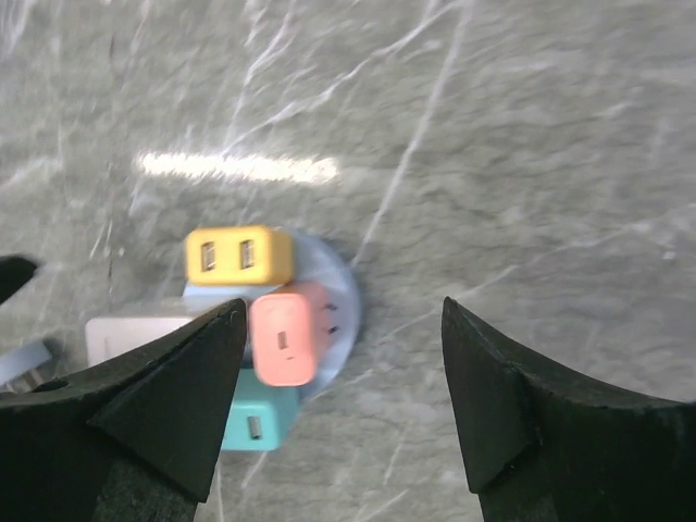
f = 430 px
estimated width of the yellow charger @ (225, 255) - 25 mm
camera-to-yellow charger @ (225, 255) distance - 188 mm
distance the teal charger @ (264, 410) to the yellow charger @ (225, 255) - 72 mm
